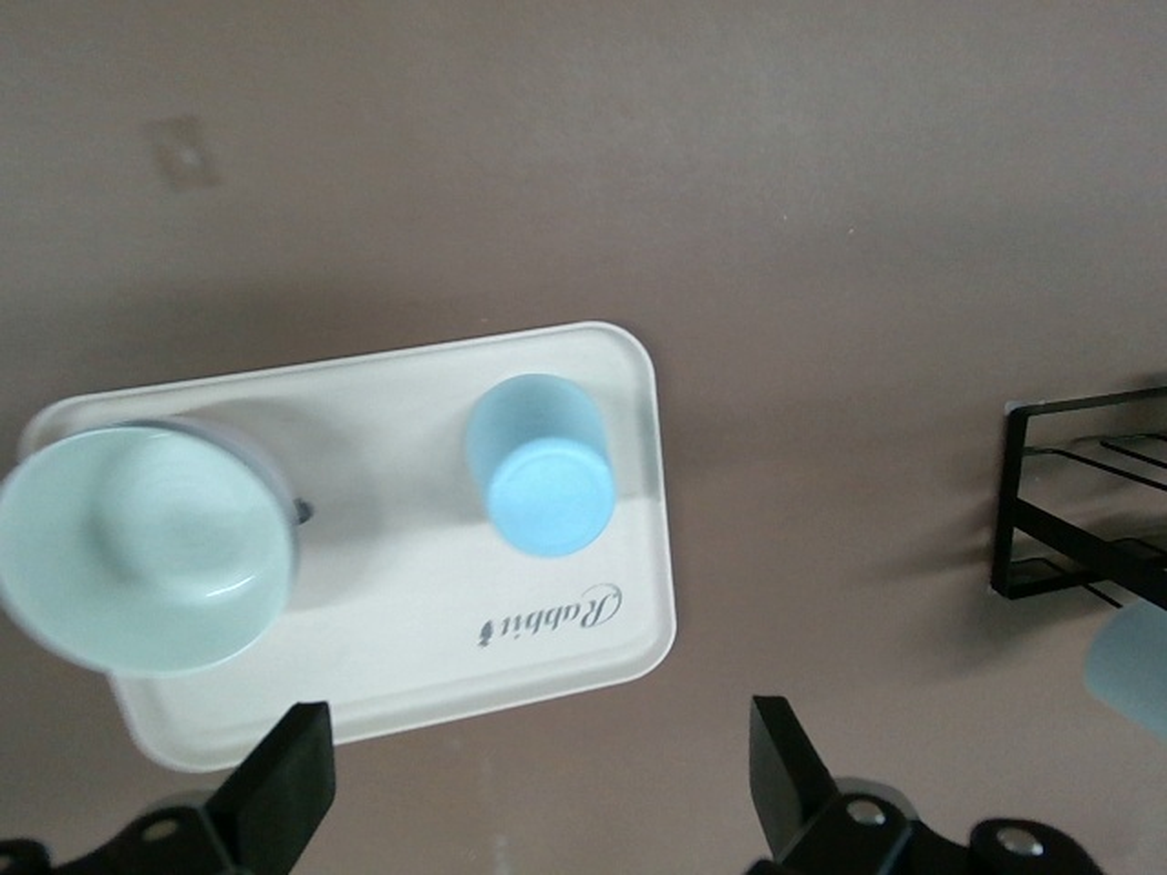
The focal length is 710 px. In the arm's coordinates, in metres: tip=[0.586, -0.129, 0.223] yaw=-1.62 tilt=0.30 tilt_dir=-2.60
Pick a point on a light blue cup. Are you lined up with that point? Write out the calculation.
Light blue cup: pixel (537, 445)
Going straight down, the gripper lands at: (507, 489)
Gap right in the picture ≈ 0.013 m
Gap up in the picture ≈ 0.018 m
Picture right, in the arm's axes = (cos(yaw), sin(yaw)) = (cos(-1.62), sin(-1.62)) = (-0.049, -0.999)
Picture up, in the arm's axes = (-sin(yaw), cos(yaw)) = (0.999, -0.049)
Move = gap right * picture right + gap up * picture up = 0.013 * (-0.049, -0.999) + 0.018 * (0.999, -0.049) = (0.017, -0.014) m
Goal = tip + move = (0.586, -0.129) + (0.017, -0.014) = (0.603, -0.143) m
Length of the move = sqrt(0.017^2 + (-0.014)^2) = 0.022 m
Lined up (within 0.02 m)? 0.022 >= 0.02, so no
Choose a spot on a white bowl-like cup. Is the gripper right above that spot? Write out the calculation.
White bowl-like cup: pixel (148, 533)
Going straight down, the gripper lands at: (507, 489)
Gap right in the picture ≈ -0.174 m
Gap up in the picture ≈ -0.038 m
Picture right, in the arm's axes = (cos(yaw), sin(yaw)) = (cos(-1.62), sin(-1.62)) = (-0.049, -0.999)
Picture up, in the arm's axes = (-sin(yaw), cos(yaw)) = (0.999, -0.049)
Move = gap right * picture right + gap up * picture up = -0.174 * (-0.049, -0.999) + (-0.038) * (0.999, -0.049) = (-0.029, 0.176) m
Goal = tip + move = (0.586, -0.129) + (-0.029, 0.176) = (0.557, 0.047) m
Length of the move = sqrt((-0.029)^2 + 0.176^2) = 0.178 m
Lined up (within 0.02 m)? 0.178 >= 0.02, so no
